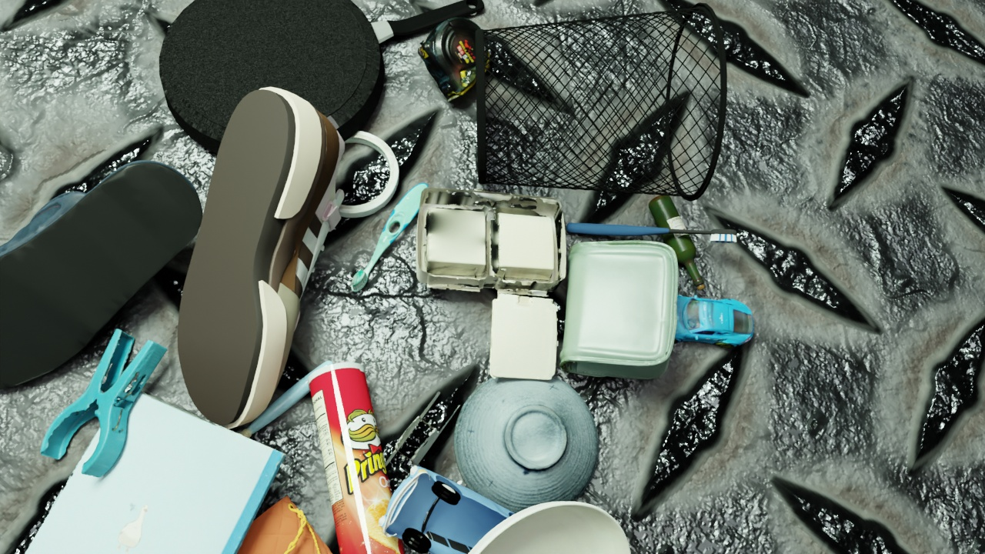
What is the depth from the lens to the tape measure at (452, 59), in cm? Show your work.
Opposite edges: (450, 18), (450, 101)
Real span across the view ≈ 8.8 cm
Span in the image = 101 − 18 = 83 px
Focal length ≈ 710 px
Distance from the camera = focal length × real span / span in the image = 710 × 8.8 / 83 = 75.3 cm
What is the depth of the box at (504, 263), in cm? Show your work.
Opposite edges: (494, 192), (494, 377)
Real span across the view ≈ 17.7 cm
Span in the image = 377 − 192 = 185 px
Distance from the camera = focal length × real span / span in the image = 710 × 17.7 / 185 = 67.9 cm
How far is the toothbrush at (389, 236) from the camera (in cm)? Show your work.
Opposite edges: (427, 184), (351, 288)
Real span across the view ≈ 12.8 cm
Span in the image = √((427 − 351)² + (288 − 184)²) = 129 px
Distance from the camera = focal length × real span / span in the image = 710 × 12.8 / 129 = 70.4 cm
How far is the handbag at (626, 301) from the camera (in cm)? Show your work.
Opposite edges: (619, 240), (619, 377)
Real span across the view ≈ 13.0 cm
Span in the image = 377 − 240 = 137 px
Distance from the camera = focal length × real span / span in the image = 710 × 13.0 / 137 = 67.4 cm
